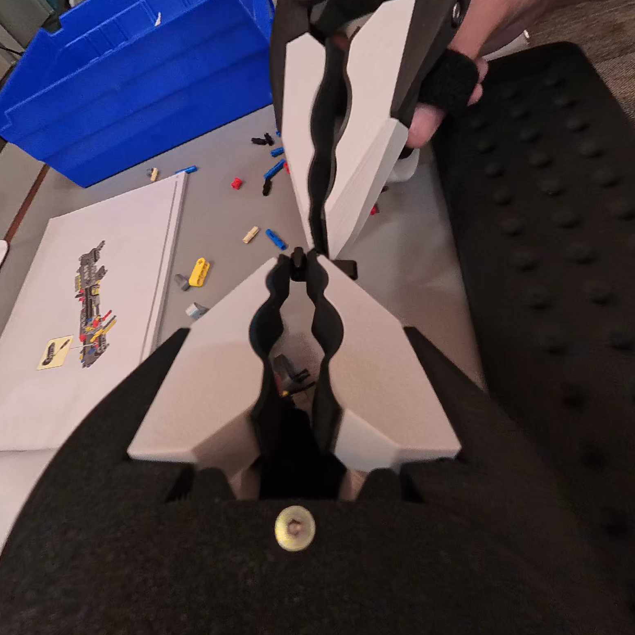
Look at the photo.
Query: Work out how far point [7, 491] is from point [510, 550]. I need it in cm. Digits only.
Result: 29.7
Query: How far away does point [196, 223] sit from the point where this was shot in cm? Digits only.
Result: 29.4
Query: When you look at this photo, can you tell me which of the two, point [390, 308] or point [232, 18], is positioned farther away from the camera that took it?
Result: point [232, 18]
Query: Report the depth value at point [222, 329]. I need it in cm. Digits only.
Result: 9.5
Query: Please tell me the depth of point [181, 443] as seen from the camera. I need it in cm. Digits only.
Result: 6.6
Query: How far is point [7, 491] from where the picture was taken in cm? Digits only.
Result: 21.6
Query: Measure how far point [222, 329] and point [232, 18] are from each other. I need it in cm. Digits only.
Result: 30.1
